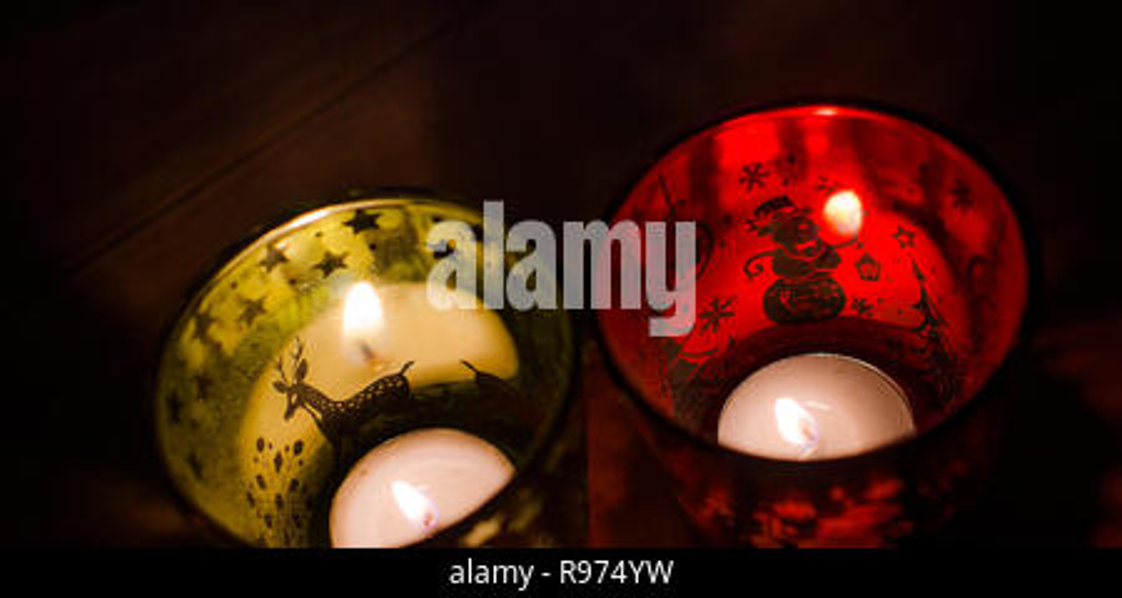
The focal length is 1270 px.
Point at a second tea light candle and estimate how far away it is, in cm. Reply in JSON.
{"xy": [814, 409], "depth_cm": 23.9}
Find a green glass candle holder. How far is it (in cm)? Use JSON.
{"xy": [345, 372], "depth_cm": 24.8}
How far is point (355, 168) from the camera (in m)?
0.268
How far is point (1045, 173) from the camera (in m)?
0.245
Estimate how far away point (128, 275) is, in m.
0.263
